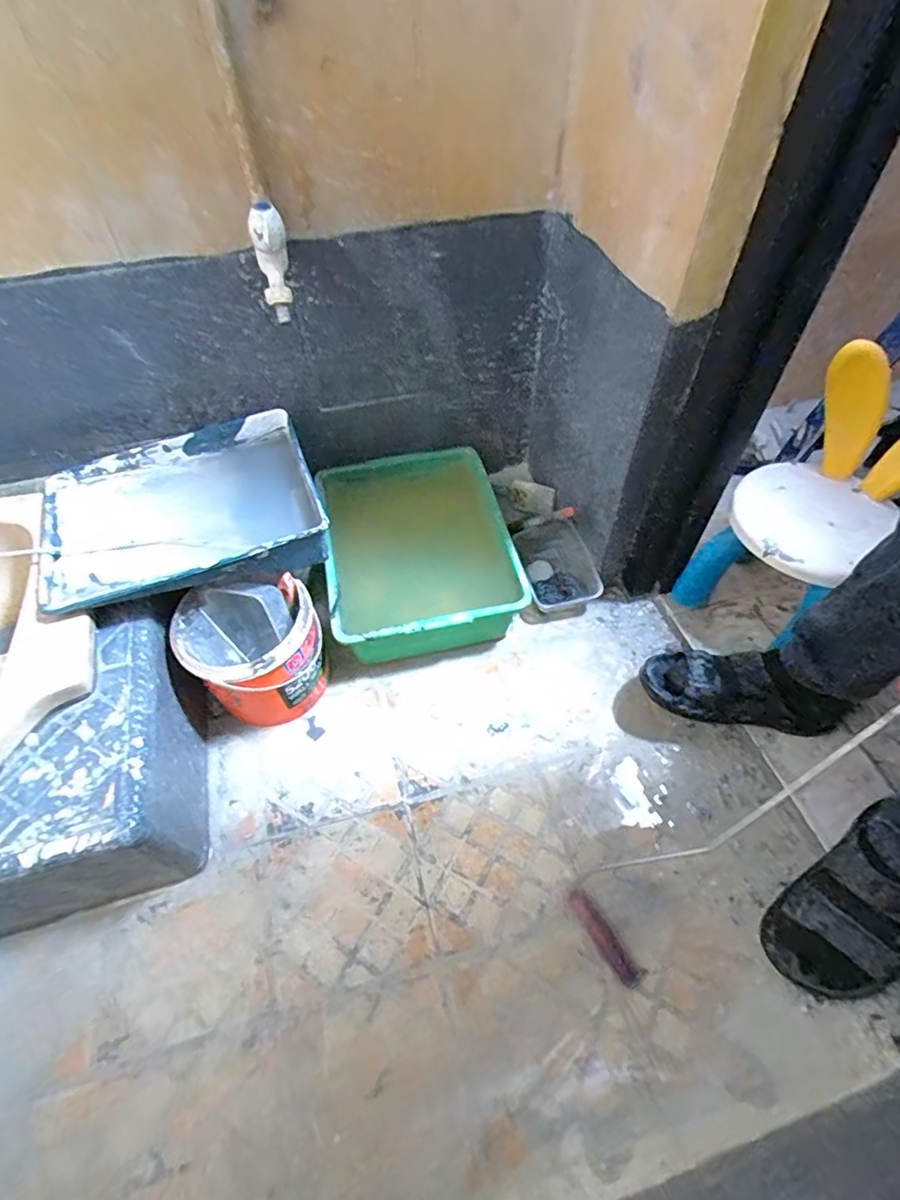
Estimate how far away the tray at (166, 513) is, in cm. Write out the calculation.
Opposite edges: (40, 540), (315, 485)
Physical span ≈ 40.5 cm
Span in the image = √((315 − 40)² + (540 − 485)²) = 280 px
Focal length ≈ 550 px
Distance from the camera = focal length × physical span / span in the image = 550 × 40.5 / 280 = 79.6 cm
